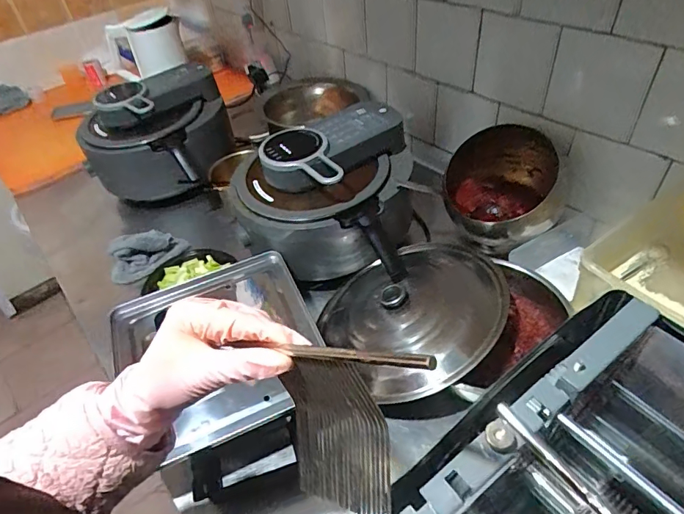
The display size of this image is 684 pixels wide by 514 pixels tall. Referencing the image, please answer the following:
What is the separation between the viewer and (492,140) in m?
0.83

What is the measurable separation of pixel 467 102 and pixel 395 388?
2.020 feet

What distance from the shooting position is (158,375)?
316mm

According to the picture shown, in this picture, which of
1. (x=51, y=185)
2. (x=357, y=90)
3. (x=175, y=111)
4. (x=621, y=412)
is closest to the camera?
(x=621, y=412)

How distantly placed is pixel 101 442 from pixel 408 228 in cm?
61.3

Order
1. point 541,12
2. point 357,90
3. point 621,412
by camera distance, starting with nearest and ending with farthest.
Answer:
point 621,412 → point 541,12 → point 357,90

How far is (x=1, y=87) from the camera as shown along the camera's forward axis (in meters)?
1.41

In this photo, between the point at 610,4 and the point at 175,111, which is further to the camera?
the point at 175,111

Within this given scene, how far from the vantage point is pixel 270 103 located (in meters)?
1.13

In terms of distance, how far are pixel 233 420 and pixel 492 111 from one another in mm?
725

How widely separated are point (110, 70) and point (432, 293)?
4.233 ft

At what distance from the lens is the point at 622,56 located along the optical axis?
67.4 centimetres

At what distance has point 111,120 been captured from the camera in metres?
0.95

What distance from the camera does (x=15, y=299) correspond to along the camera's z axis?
6.289 ft

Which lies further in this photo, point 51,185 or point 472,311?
point 51,185

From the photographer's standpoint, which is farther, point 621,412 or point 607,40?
point 607,40

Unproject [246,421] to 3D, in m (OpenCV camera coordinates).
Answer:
(-0.120, 0.207, 0.567)

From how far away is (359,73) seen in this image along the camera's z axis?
1042 millimetres

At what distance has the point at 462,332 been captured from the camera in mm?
608

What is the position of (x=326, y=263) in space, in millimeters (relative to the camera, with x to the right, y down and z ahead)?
(-27, 11, 775)

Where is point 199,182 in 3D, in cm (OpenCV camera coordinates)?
(-31.5, -16.4, 99.5)

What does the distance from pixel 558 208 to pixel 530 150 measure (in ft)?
0.45

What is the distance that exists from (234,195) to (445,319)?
1.729 ft
